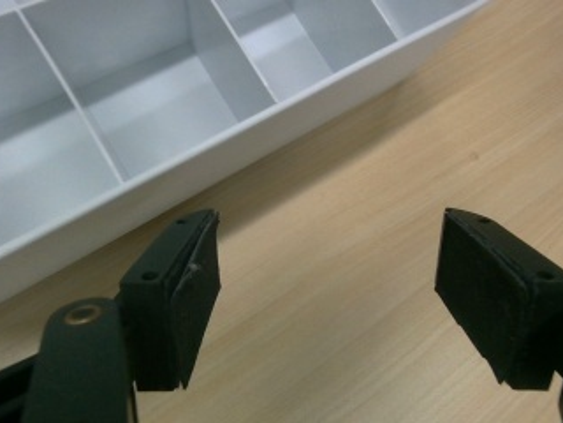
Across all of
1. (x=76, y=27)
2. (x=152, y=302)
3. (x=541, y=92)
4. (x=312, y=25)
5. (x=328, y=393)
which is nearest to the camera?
(x=152, y=302)

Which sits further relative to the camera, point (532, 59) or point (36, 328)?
point (532, 59)

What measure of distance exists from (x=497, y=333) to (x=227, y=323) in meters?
0.127

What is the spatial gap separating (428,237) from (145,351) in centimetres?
17.4

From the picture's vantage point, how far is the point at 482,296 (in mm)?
79

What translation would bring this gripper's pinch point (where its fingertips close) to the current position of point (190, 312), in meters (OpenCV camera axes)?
(-0.032, 0.013, -0.034)

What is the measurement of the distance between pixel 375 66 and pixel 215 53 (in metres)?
0.075

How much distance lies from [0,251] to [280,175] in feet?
0.414

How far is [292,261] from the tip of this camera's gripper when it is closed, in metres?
0.079

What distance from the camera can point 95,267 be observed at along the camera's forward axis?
17.1 centimetres

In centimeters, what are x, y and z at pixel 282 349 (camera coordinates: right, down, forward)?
(0.0, 6.6, 18.1)

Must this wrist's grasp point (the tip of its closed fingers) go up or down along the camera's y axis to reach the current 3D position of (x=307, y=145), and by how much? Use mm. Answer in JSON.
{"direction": "up", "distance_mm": 43}

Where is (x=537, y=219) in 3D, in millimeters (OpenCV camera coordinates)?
(155, 5, 226)

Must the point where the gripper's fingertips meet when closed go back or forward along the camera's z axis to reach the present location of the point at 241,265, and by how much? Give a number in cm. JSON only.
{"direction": "forward", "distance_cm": 7.1}

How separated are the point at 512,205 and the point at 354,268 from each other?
0.110m

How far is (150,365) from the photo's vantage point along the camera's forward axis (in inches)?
2.81

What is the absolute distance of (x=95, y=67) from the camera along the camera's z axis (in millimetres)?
177

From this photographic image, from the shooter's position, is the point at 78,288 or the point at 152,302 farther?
the point at 78,288

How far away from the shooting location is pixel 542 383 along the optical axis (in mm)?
70

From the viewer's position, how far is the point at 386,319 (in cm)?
19.5

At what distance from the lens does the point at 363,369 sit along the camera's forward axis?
0.615 ft

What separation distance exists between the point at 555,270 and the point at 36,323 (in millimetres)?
184

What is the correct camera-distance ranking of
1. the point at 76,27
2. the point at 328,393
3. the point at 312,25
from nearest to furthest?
the point at 76,27 → the point at 328,393 → the point at 312,25

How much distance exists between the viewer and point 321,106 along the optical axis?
0.149m

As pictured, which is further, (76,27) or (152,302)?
(76,27)

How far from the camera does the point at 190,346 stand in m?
0.078

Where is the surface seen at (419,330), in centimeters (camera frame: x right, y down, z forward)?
(7.2, 6.2, 19.7)
